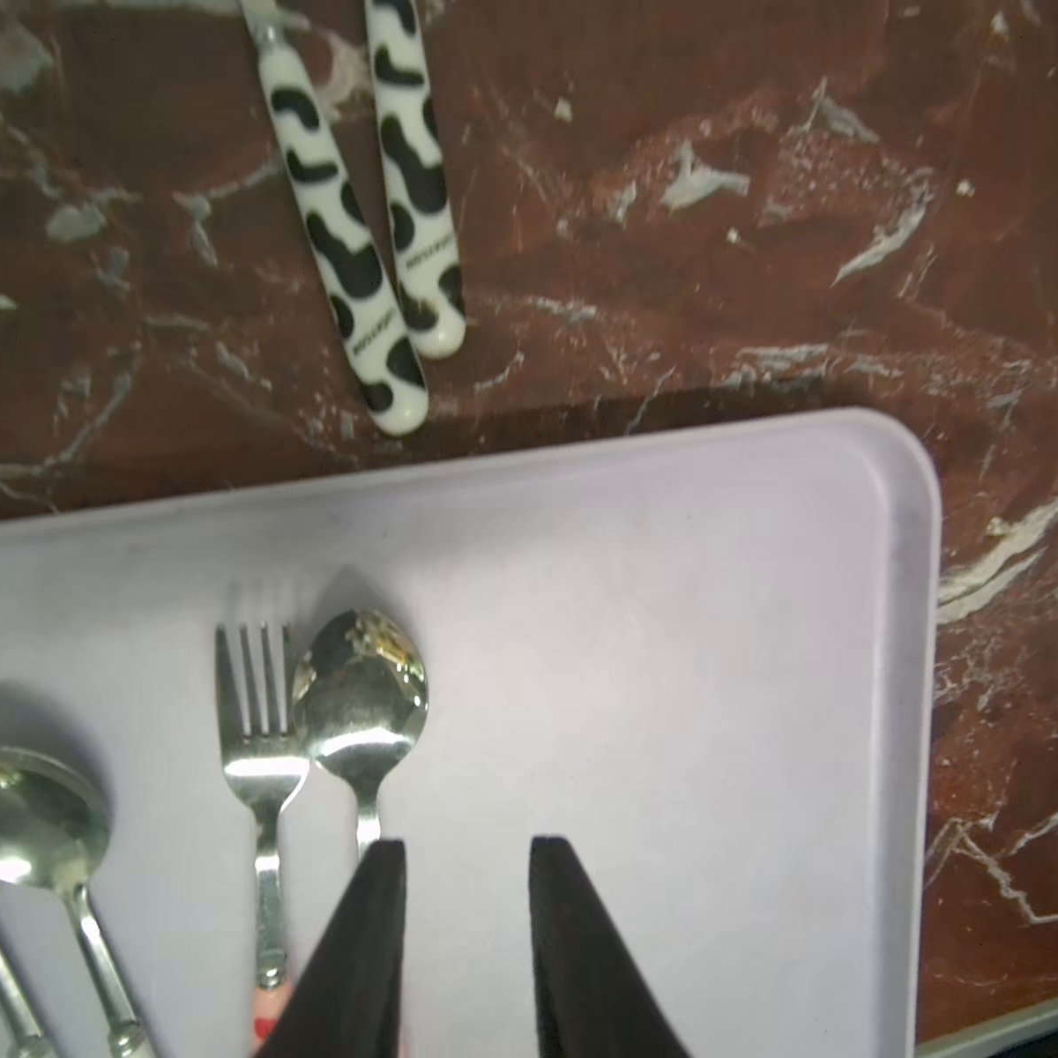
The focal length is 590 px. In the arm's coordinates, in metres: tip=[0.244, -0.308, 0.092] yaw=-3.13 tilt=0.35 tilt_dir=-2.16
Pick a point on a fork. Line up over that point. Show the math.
Fork: at (264, 762)
Where the gripper would land: (418, 686)
Offset right in the image ≈ -0.042 m
Offset up in the image ≈ -0.024 m
Image right, in the arm's axes = (cos(yaw), sin(yaw)) = (cos(-3.13), sin(-3.13)) = (-1.000, -0.012)
Image up, in the arm's axes = (-sin(yaw), cos(yaw)) = (0.012, -1.000)
Move = offset right × image right + offset up × image up = -0.042 × (-1.000, -0.012) + (-0.024) × (0.012, -1.000) = (0.042, 0.025) m
New position = tip + move = (0.244, -0.308) + (0.042, 0.025) = (0.286, -0.283) m
Length of the move = √(0.042² + 0.025²) = 0.049 m
Already lined up (within 0.02 m)? 0.049 ≥ 0.02, so no
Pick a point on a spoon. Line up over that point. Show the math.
Spoon: at (358, 685)
Where the gripper would land: (418, 686)
Offset right in the image ≈ -0.016 m
Offset up in the image ≈ 0.002 m
Image right, in the arm's axes = (cos(yaw), sin(yaw)) = (cos(-3.13), sin(-3.13)) = (-1.000, -0.012)
Image up, in the arm's axes = (-sin(yaw), cos(yaw)) = (0.012, -1.000)
Move = offset right × image right + offset up × image up = -0.016 × (-1.000, -0.012) + 0.002 × (0.012, -1.000) = (0.016, -0.002) m
New position = tip + move = (0.244, -0.308) + (0.016, -0.002) = (0.260, -0.310) m
Length of the move = √(0.016² + (-0.002)²) = 0.016 m
Already lined up (within 0.02 m)? 0.016 < 0.02, so yes
